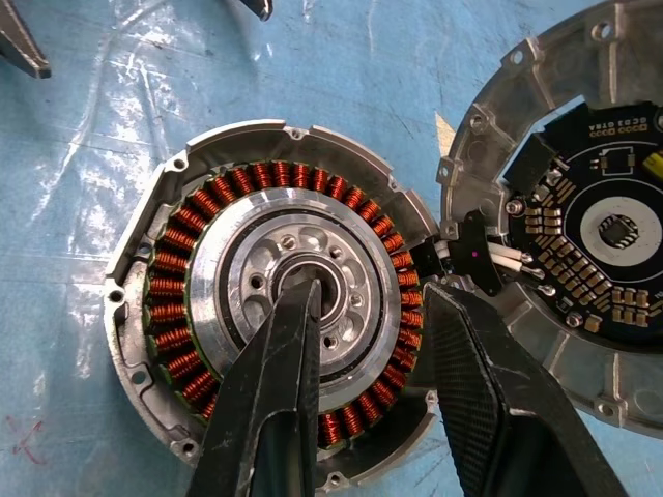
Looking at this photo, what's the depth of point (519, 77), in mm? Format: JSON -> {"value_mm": 92}
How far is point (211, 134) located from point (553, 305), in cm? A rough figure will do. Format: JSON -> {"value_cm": 10}
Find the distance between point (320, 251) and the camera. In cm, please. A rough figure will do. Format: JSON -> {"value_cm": 12}
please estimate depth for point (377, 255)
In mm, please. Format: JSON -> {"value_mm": 121}
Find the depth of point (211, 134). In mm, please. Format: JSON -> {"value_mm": 105}
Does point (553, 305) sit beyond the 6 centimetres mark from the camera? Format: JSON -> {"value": true}
